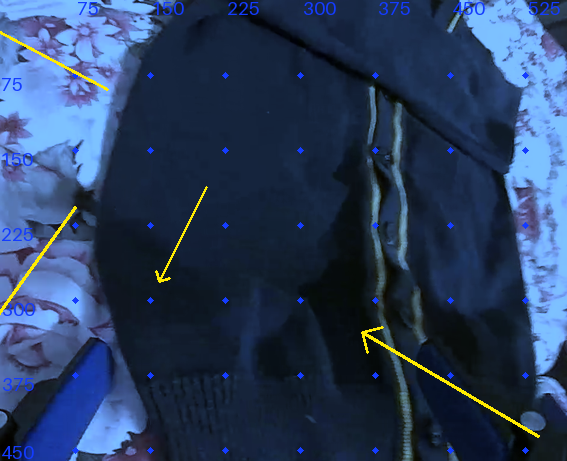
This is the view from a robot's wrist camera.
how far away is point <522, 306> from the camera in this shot 27 cm
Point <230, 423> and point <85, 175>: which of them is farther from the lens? point <85, 175>
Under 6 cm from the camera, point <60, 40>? no
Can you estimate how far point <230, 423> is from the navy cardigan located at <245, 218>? 10 cm
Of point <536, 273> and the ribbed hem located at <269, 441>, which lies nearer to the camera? the ribbed hem located at <269, 441>
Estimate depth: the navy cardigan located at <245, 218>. 18 cm
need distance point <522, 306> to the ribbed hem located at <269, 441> 27 cm
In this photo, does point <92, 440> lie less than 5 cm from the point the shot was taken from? no
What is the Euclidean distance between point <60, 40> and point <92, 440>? 17 cm
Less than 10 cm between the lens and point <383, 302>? no
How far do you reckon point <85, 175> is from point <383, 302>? 16 cm
